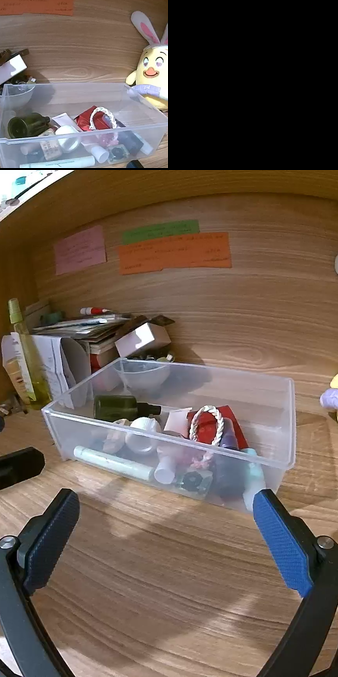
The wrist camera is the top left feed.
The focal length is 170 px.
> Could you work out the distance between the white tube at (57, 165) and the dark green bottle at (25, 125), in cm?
7.3 cm.
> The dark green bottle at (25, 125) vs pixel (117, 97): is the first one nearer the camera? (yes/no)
Yes.
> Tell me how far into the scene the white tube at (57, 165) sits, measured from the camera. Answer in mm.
198 mm.
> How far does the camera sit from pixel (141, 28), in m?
0.446 m.
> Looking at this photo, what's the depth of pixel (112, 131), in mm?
199 mm.
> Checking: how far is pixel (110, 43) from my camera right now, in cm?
45.8 cm.
